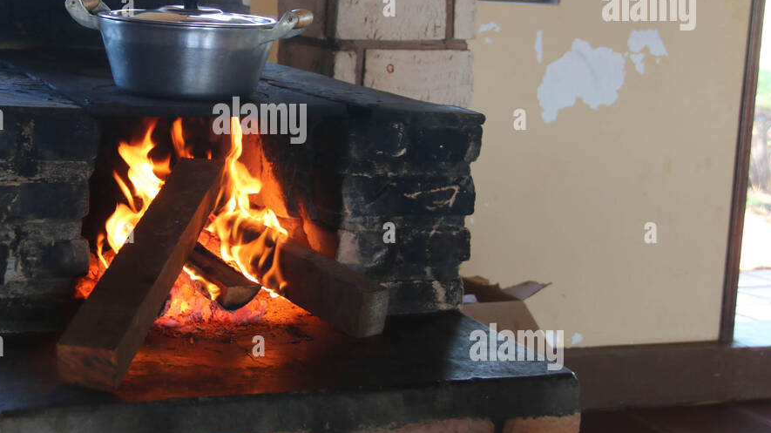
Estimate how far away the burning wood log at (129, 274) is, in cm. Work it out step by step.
Edges: (200, 158), (77, 384)
True span ≈ 40.6 cm
Apparent span = √((200 − 77)² + (384 − 158)²) = 257 px
Focal length ≈ 1090 px
Distance = focal length × true span / apparent span = 1090 × 40.6 / 257 = 172.2 cm
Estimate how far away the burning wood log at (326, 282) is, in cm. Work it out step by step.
Edges: (276, 264), (386, 320)
True span ≈ 21.3 cm
Apparent span = √((386 − 276)² + (320 − 264)²) = 123 px
Distance = focal length × true span / apparent span = 1090 × 21.3 / 123 = 188.8 cm
